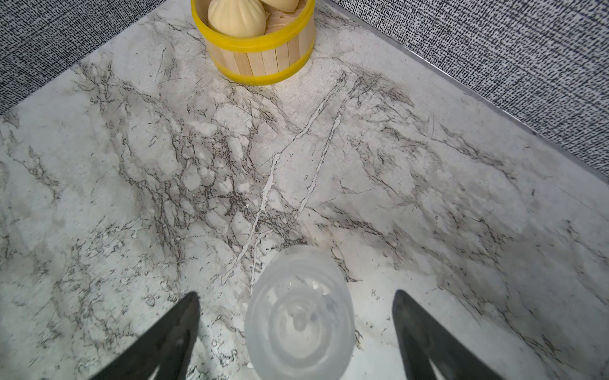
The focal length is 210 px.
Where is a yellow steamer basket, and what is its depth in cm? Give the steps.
Pixel: (263, 60)
Edge pixels: (206, 42), (313, 42)
Size in pixels = 313 - 206 = 107 px
Real size: about 14.4 cm
Depth = focal length * real size / size in pixels = 210 * 14.4 / 107 = 28.3 cm
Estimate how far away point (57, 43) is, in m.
0.36
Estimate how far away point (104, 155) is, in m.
0.28
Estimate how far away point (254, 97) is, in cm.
30.5
